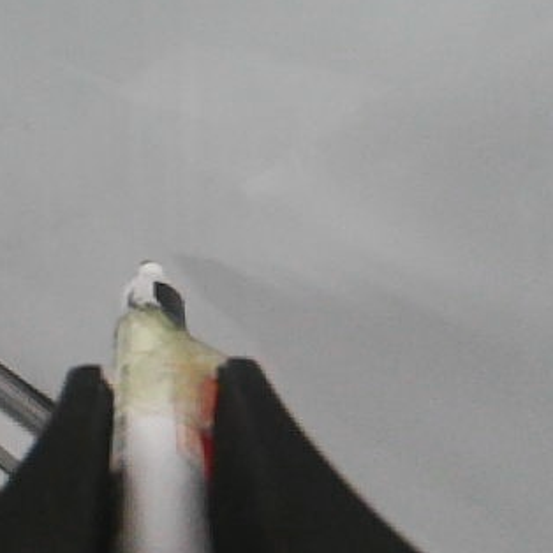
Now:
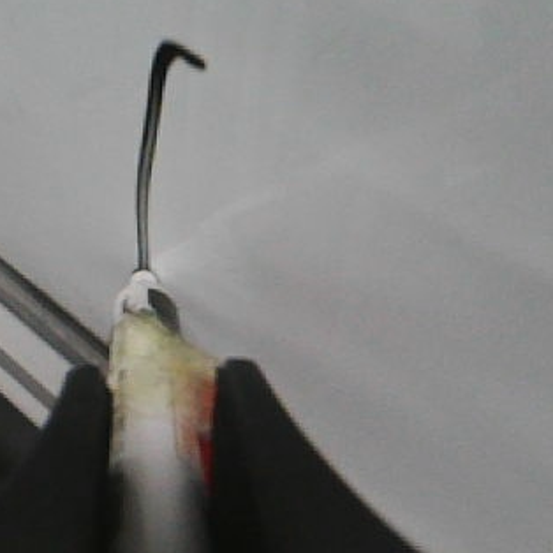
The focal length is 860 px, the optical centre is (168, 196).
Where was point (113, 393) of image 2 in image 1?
on the gripper
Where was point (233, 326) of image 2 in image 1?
hidden
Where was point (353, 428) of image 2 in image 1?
hidden
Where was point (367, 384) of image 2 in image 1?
hidden
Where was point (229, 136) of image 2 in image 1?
[171, 243]
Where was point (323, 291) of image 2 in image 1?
[249, 354]
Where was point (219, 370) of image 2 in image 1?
on the gripper
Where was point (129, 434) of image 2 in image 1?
moved
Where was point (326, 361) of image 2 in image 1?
hidden
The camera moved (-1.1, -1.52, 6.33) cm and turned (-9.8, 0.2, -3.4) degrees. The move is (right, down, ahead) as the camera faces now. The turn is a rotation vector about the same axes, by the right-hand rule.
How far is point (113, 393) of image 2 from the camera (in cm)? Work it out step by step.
Match in image 1: it moves with the camera, so can't triangulate
Estimated depth ≈ 10.4 cm
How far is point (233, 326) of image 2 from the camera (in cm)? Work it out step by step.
Match in image 1: hidden, so can't triangulate
Estimated depth ≈ 20.1 cm
